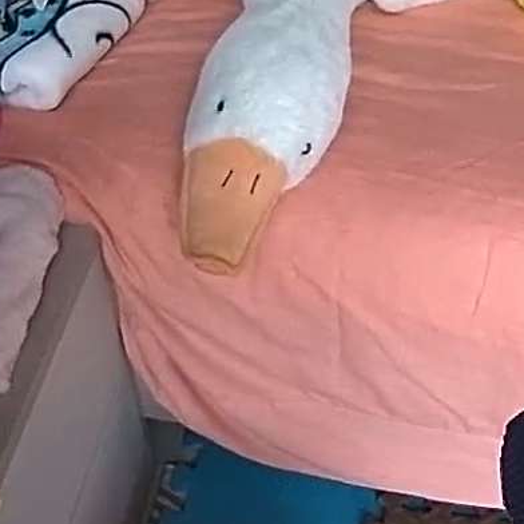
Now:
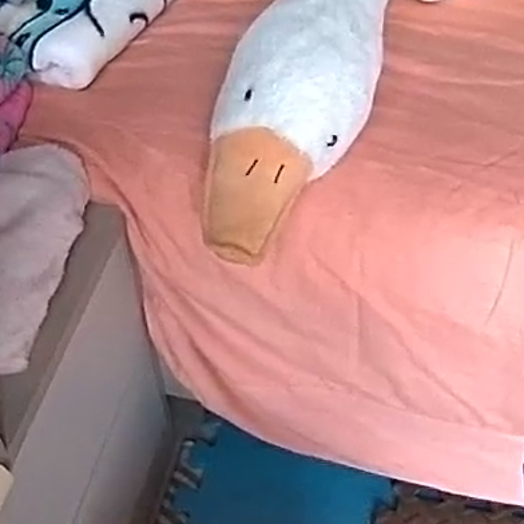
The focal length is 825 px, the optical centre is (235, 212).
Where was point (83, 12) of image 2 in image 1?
[49, 33]
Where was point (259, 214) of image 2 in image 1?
[238, 225]
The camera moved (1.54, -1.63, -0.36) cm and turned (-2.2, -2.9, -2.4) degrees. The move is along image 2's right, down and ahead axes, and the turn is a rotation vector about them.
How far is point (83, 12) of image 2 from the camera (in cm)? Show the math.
Same point in image 1: (49, 33)
Lens distortion: too large to triangulate
Depth ≈ 80.5 cm
